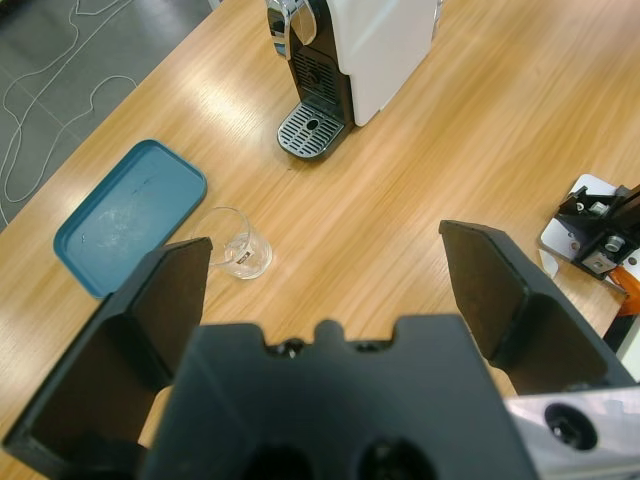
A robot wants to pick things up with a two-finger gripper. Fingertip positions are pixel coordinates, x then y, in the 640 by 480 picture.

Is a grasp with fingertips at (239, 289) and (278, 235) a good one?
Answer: No

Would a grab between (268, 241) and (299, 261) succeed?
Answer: No

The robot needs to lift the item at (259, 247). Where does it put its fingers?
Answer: [[239, 245], [270, 265]]

